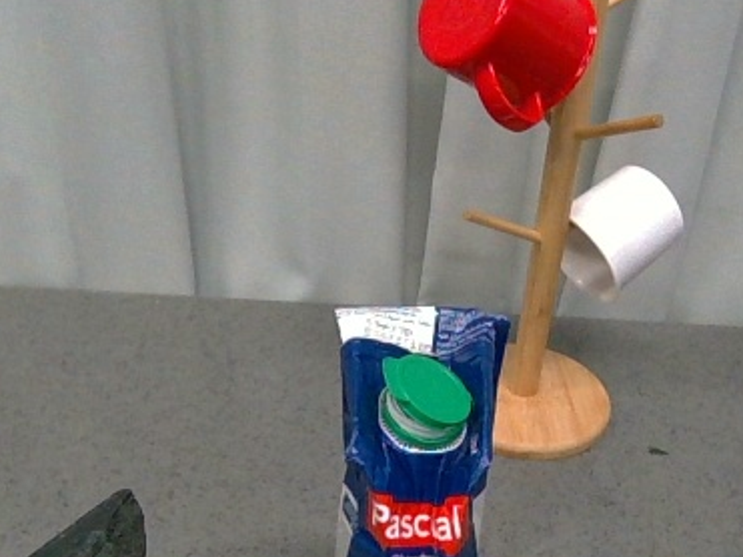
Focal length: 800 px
Query: In the wrist camera image, what side-to-side and up-down translation aligns the tool tip with the red mug @ (511, 31)?
Result: I'd say 45 millimetres to the right and 18 millimetres up.
Query: Give the straight-line distance between the cup @ (627, 221) and the tool tip.
Result: The fingertips are 448 millimetres from the cup @ (627, 221).
Query: Let me know the depth of the red mug @ (511, 31).
Result: It's 388 millimetres away.
